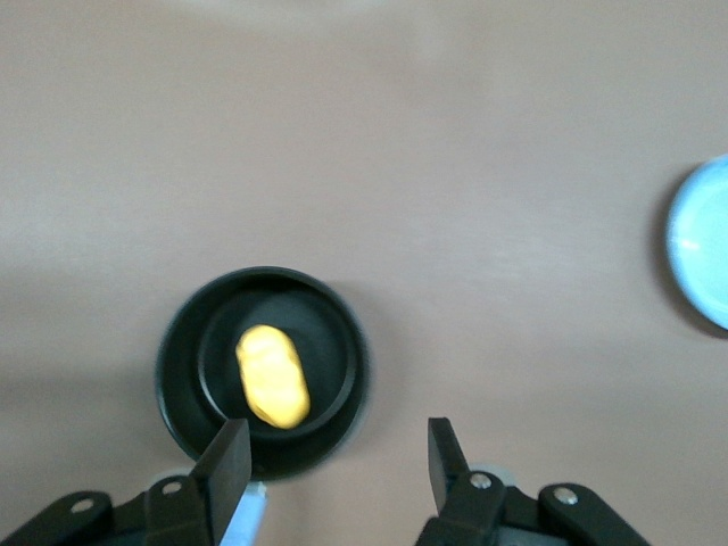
depth from camera for the pot located at 180,393
(in centimetres) 37.5
So how far away from us is the potato located at 273,375 in this picture (centimetres)? 37.1
How far is the potato located at 273,375 to the pot located at 180,393 (centimetres)? 8.3
Tell me the distance from the viewpoint to point 673,317. (in centimetres) 46.4
What's the camera's distance to point 685,139 (centimetres)? 48.1
